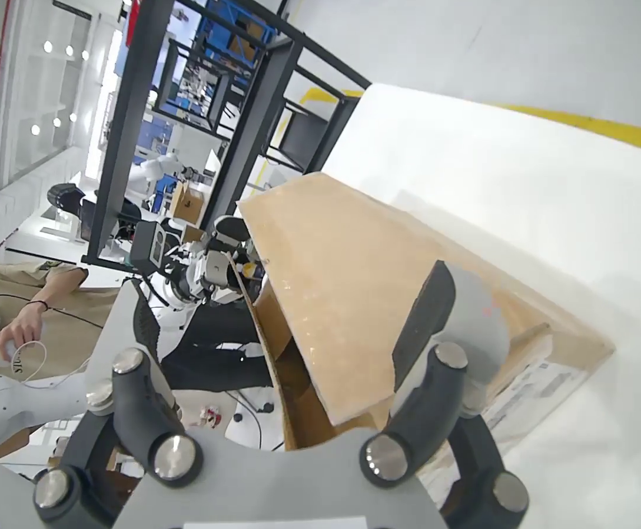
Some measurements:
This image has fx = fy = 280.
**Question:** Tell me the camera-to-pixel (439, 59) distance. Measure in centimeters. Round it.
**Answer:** 132 centimetres

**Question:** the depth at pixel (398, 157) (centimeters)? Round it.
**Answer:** 51 centimetres

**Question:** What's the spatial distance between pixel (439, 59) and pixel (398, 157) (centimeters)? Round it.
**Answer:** 120 centimetres

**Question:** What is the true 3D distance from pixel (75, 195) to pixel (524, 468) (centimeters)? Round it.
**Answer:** 194 centimetres

